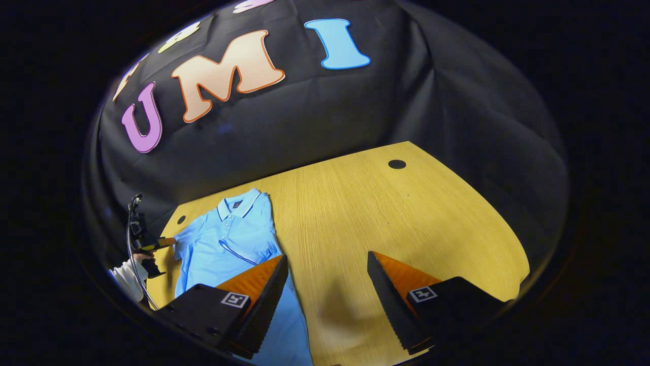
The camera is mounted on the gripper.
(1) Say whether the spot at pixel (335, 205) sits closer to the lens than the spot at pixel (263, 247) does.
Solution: no
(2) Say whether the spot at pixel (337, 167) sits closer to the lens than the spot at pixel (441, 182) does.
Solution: no
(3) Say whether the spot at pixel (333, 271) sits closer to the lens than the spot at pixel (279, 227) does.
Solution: yes
